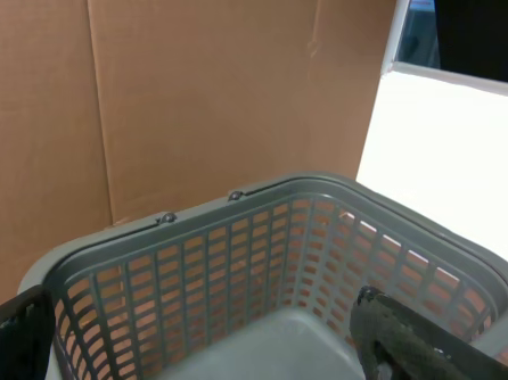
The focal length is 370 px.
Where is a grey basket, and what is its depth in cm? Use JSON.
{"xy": [166, 281], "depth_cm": 43.9}
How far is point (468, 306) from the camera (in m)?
0.386
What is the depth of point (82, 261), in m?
0.371
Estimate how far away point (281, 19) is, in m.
0.558
